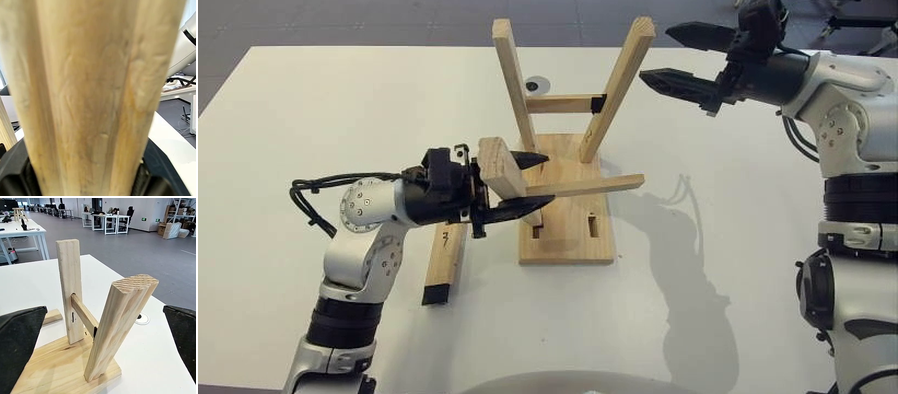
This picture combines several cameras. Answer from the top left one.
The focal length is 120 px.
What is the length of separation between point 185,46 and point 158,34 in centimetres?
27.5

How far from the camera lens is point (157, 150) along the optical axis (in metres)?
0.071

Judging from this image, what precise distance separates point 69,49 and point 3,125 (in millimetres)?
225

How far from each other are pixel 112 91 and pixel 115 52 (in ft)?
0.052

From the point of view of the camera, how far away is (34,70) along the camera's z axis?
54 mm

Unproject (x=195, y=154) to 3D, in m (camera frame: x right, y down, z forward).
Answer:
(0.230, 0.134, 0.300)

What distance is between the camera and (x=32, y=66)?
54mm

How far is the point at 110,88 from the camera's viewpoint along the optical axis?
0.056m

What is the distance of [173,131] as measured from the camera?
394 mm

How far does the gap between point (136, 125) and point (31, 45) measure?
0.059m

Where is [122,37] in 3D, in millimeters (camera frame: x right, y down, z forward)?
(10, -24, 53)

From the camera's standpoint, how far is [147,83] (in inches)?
2.26

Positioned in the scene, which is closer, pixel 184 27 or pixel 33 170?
pixel 33 170

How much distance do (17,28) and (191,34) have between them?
31.3cm

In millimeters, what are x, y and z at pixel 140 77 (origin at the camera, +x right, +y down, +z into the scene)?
(19, -9, 57)

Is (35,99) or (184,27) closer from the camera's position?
(35,99)

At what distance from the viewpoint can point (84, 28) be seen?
50 millimetres

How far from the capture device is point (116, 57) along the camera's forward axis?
5.4 centimetres

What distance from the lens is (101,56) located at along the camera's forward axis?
5.3 centimetres

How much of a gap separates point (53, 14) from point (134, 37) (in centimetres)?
3.3

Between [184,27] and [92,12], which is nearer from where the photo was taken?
[92,12]
